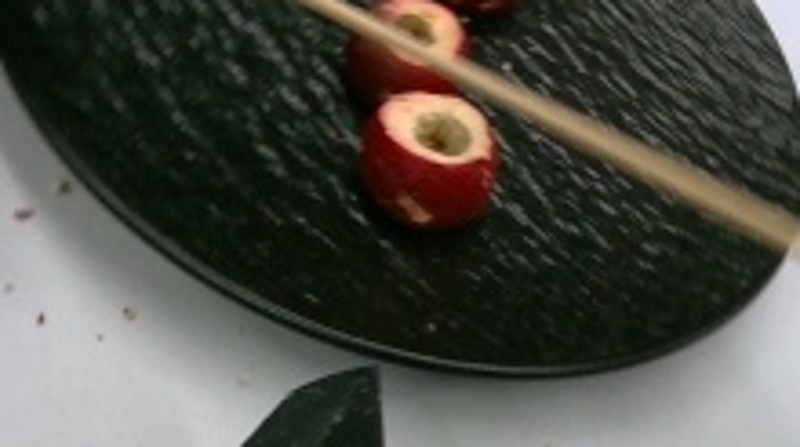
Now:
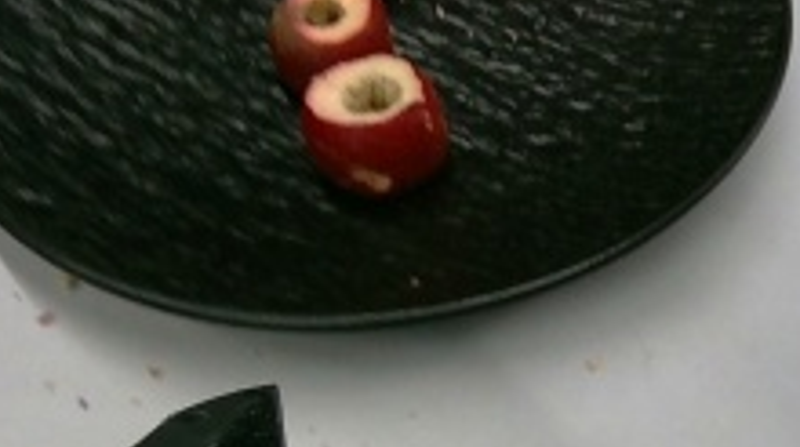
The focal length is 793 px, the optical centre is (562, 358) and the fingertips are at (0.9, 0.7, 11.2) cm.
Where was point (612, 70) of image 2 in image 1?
[643, 188]
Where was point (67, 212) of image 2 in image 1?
[100, 124]
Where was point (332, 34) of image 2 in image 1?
[414, 54]
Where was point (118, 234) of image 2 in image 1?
[147, 166]
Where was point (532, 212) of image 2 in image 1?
[546, 295]
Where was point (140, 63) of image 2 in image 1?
out of view
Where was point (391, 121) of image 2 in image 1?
[454, 167]
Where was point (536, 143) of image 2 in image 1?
[561, 229]
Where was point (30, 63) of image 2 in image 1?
out of view
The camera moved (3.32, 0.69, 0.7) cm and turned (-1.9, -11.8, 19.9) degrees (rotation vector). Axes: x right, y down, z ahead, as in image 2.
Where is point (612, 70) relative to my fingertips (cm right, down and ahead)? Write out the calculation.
In image 1: (643, 188)
Lens distortion: small
Corrected for the turn = (643, 188) rotated by (1.9, 11.8, -19.9) degrees = (740, 107)
Parallax in x = 740 - 612 = 128 px
Pixels from centre = 740 - 562 = 178 px
Depth = (focal length * move right - pixels from centre * move ahead) / parallax = (793 * 3.32 - 178 * 0.7) / 128 = (2632.76 - 124.6) / 128 = 2508.16 / 128 = 19.6 cm
Right of the camera = (x - centre x) * depth / focal length = (612 - 562) * 19.6 / 793 = 1.2 cm
Down from the camera = (y - centre y) * depth / focal length = (70 - 358) * 19.6 / 793 = -7.1 cm
From the fingertips = (right, down, depth) - fingertips = (1.2, -7.1, 19.6) - (0.9, 0.7, 11.2) = (0.3, -7.8, 8.4) cm
Between the fingers? no
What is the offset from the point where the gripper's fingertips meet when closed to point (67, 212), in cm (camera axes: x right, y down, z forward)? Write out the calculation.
In image 1: (100, 124)
Lens distortion: small
Corrected for the turn = (100, 124) rotated by (1.9, 11.8, -19.9) degrees = (243, 250)
Parallax in x = 243 - 67 = 176 px
Pixels from centre = 243 - 562 = -319 px
Depth = (focal length * move right - pixels from centre * move ahead) / parallax = (793 * 3.32 - (-319) * 0.7) / 176 = (2632.76 - (-223.3)) / 176 = 2856.06 / 176 = 16.2 cm
Right of the camera = (x - centre x) * depth / focal length = (67 - 562) * 16.2 / 793 = -10.1 cm
Down from the camera = (y - centre y) * depth / focal length = (212 - 358) * 16.2 / 793 = -3.0 cm
From the fingertips = (right, down, depth) - fingertips = (-10.1, -3.0, 16.2) - (0.9, 0.7, 11.2) = (-11.0, -3.7, 5.0) cm
Between the fingers? no
